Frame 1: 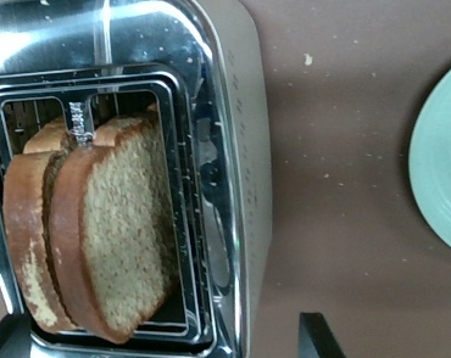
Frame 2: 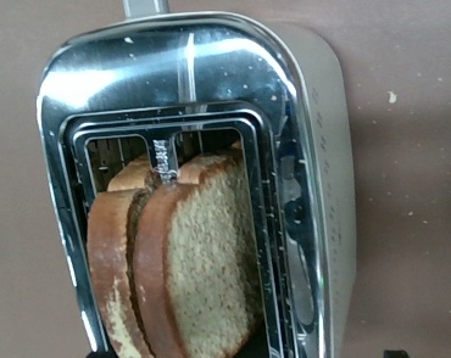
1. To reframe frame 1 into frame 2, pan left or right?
left
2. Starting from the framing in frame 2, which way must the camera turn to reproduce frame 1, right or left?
right
